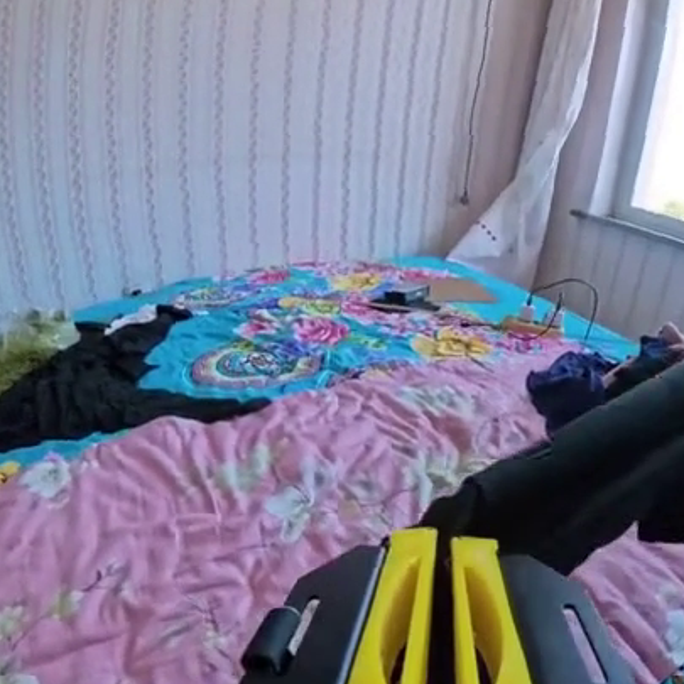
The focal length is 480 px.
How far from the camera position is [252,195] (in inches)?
81.87

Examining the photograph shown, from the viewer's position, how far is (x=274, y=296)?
5.762 feet

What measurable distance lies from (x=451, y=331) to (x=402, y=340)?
0.18 metres

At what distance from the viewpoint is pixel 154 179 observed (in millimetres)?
1901

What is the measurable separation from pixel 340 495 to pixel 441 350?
67.6cm

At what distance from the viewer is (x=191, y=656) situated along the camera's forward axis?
44.2cm

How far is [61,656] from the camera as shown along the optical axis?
44.7 cm

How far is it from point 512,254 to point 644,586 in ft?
6.90

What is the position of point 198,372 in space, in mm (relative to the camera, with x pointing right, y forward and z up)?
(-354, 1189, -59)

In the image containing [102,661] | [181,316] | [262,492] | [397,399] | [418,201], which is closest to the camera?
[102,661]

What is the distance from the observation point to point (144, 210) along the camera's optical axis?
1.92m

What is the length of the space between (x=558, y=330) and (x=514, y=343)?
203mm

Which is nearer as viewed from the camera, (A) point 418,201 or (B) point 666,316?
(B) point 666,316

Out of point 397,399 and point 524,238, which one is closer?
point 397,399

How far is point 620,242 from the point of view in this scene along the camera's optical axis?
2.06 meters

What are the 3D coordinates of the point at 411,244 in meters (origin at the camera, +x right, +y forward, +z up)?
(0.327, 2.436, 0.498)

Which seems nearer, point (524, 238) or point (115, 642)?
point (115, 642)

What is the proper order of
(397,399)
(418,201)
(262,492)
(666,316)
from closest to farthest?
(262,492), (397,399), (666,316), (418,201)

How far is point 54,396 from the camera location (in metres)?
1.03

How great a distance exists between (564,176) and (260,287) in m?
1.59

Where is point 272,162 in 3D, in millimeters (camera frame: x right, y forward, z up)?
(-309, 2066, 772)

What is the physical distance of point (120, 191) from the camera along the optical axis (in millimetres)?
1860

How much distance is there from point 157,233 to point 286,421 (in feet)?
4.56
